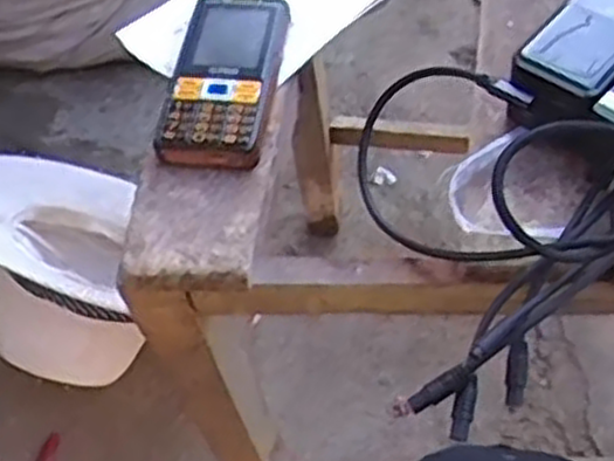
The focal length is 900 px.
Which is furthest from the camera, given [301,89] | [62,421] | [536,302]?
[62,421]

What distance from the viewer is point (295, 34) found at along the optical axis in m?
0.63

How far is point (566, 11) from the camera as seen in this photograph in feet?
1.56

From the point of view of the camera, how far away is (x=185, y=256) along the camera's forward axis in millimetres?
475

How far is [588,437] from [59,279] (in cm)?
49.4

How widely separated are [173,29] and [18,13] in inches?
23.39

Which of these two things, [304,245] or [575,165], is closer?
[575,165]

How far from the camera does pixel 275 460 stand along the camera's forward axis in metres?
0.69

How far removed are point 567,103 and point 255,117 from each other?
167 millimetres

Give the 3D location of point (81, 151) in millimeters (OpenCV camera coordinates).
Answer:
(-271, -95, 1125)

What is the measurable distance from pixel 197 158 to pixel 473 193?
0.499 feet

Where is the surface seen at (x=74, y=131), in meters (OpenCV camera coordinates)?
(-0.283, -0.120, 1.143)

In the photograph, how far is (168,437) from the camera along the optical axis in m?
0.88

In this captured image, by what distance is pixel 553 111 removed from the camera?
1.555ft

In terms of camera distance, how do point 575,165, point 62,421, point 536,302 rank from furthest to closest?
point 62,421
point 575,165
point 536,302

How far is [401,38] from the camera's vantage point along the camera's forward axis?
3.714 feet

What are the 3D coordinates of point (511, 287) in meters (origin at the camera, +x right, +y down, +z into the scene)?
(0.108, 0.030, 0.468)

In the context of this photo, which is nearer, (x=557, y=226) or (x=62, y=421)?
(x=557, y=226)

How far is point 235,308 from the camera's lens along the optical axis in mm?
496

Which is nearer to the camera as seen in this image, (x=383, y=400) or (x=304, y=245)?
(x=383, y=400)

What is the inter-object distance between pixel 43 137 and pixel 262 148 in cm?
70.0

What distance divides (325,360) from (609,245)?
20.39 inches

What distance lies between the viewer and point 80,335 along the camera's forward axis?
0.86 meters
